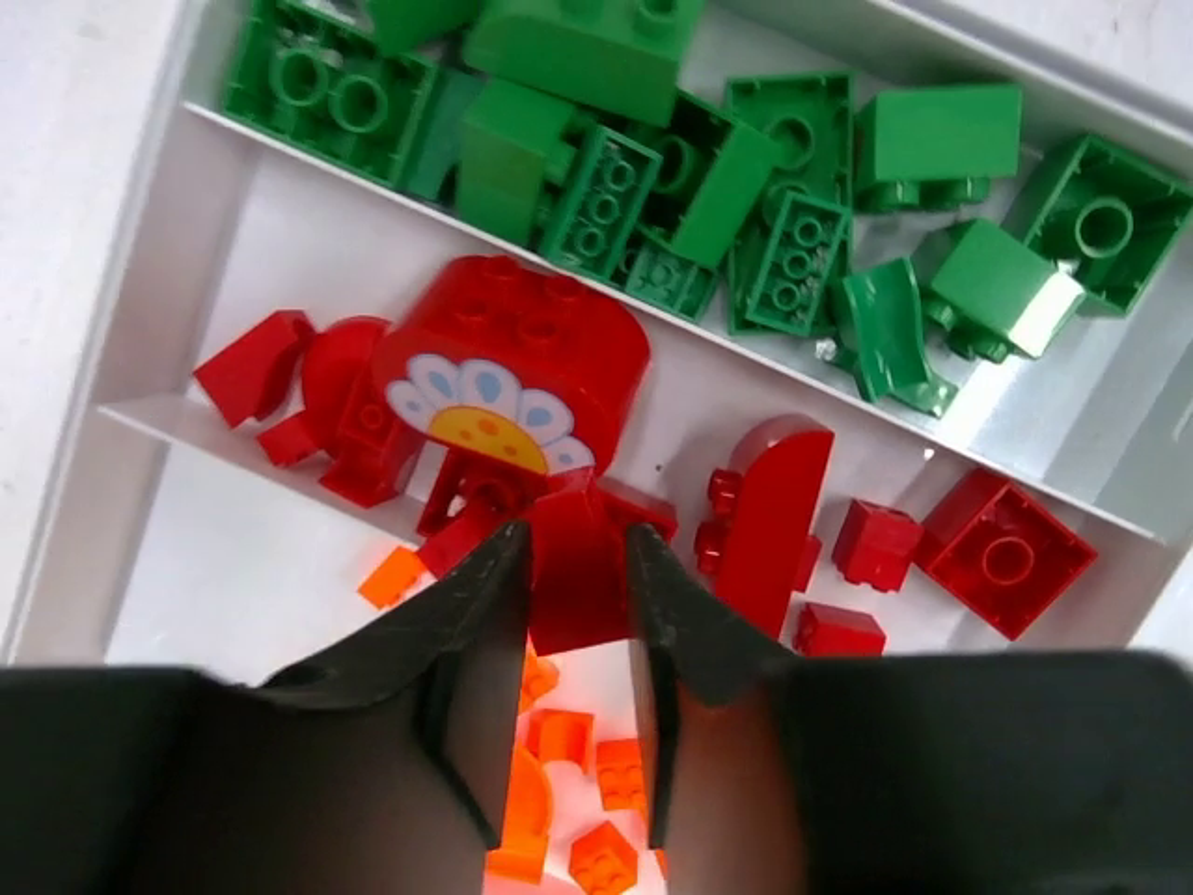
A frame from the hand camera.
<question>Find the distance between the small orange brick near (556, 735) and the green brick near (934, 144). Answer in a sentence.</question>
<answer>My estimate is 7.4 inches.</answer>
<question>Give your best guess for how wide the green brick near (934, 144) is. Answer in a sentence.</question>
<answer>That'd be about 1.3 inches.</answer>
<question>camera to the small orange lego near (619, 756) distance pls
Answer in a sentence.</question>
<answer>The depth is 8.8 inches.</answer>
